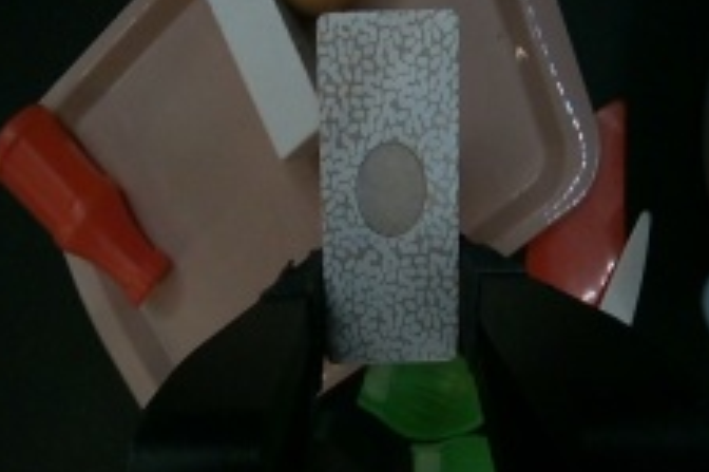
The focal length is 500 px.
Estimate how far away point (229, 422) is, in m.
0.073
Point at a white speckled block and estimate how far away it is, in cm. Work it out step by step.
Position in the image: (387, 80)
Edge pixels: (321, 186), (457, 186)
Apparent size = 457 - 321 = 136 px
Real size ~ 3.3 cm
Depth = focal length * real size / apparent size = 500 * 3.3 / 136 = 12.1 cm
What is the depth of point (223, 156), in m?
0.199
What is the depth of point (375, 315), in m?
0.126
